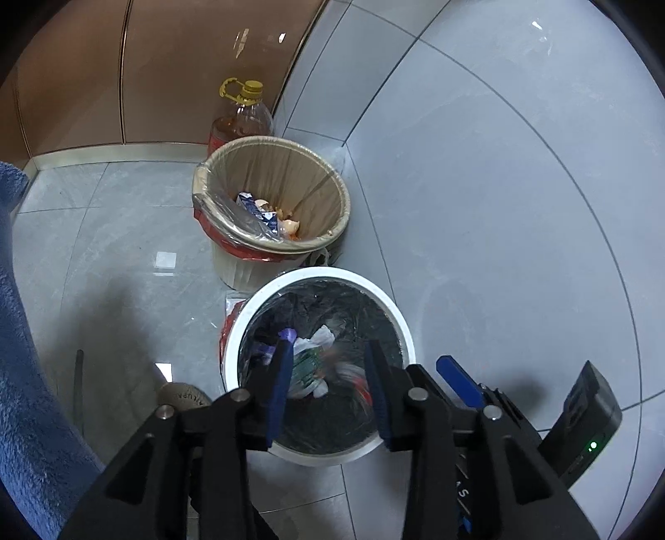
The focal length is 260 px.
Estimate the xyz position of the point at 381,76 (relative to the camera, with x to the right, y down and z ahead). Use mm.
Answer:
(102, -390, 367)

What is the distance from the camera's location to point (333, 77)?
0.368 meters

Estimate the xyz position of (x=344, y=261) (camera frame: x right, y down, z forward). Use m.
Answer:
(0.033, -0.036, 0.532)

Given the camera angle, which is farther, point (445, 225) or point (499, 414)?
point (445, 225)

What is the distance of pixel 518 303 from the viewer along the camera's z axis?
20.4cm

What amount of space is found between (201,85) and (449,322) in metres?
0.724

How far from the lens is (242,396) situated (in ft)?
0.239

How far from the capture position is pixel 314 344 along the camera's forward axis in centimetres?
40.6

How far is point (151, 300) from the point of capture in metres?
0.485

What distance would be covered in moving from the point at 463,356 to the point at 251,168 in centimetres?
51.6

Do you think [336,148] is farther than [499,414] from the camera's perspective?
Yes

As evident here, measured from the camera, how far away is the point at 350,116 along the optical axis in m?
0.460

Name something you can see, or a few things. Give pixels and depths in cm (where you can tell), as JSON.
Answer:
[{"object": "tan bin", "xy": [332, 182], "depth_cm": 49.4}, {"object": "fuzzy blue towel", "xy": [25, 353]}, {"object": "big oil bottle", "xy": [245, 121], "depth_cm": 48.7}, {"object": "pale tiled floor", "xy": [104, 249]}, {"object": "white bin", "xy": [245, 327], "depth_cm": 25.6}]

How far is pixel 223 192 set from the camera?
380mm

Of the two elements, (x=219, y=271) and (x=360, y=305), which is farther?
(x=219, y=271)

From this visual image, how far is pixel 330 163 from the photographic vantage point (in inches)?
20.40

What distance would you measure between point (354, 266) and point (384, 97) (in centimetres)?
34.5

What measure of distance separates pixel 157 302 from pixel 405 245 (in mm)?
534
